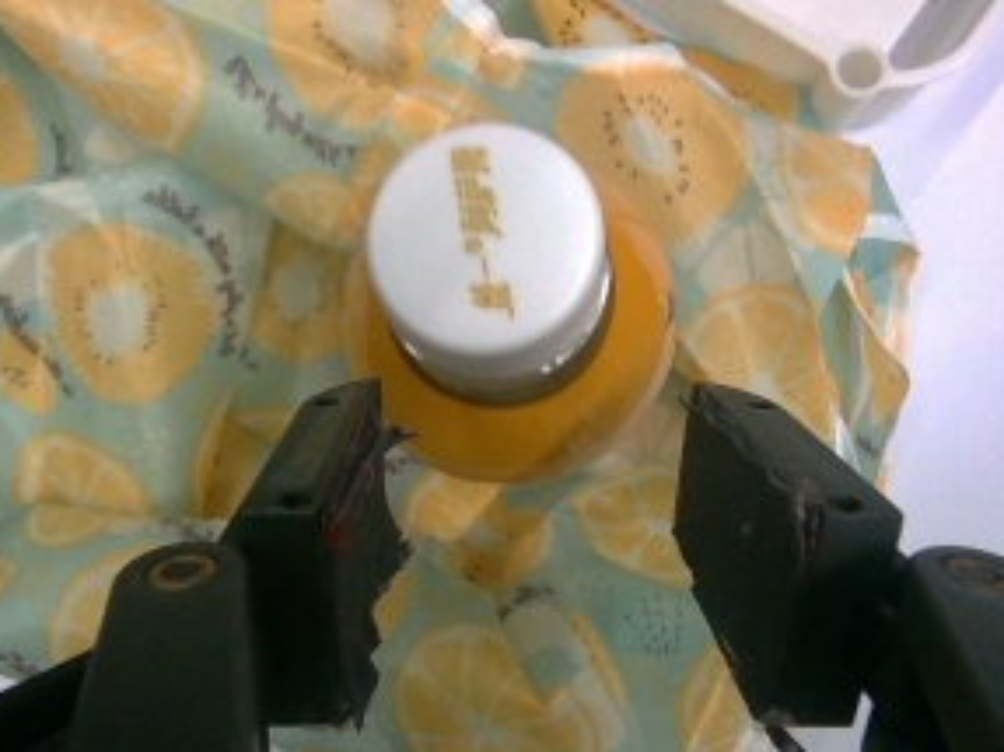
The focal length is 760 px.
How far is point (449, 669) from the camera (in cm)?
16.7
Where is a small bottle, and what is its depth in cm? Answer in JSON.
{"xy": [508, 316], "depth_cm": 9.1}
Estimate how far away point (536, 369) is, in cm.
10.1
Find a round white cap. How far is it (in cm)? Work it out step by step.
Position in the image: (488, 264)
Opposite edges: (387, 310), (596, 205)
Span in the image = √((596 − 387)² + (310 − 205)²) = 234 px
Actual span ≈ 2.8 cm
Depth = focal length × actual span / span in the image = 760 × 2.8 / 234 = 9.1 cm
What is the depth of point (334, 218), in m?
0.195
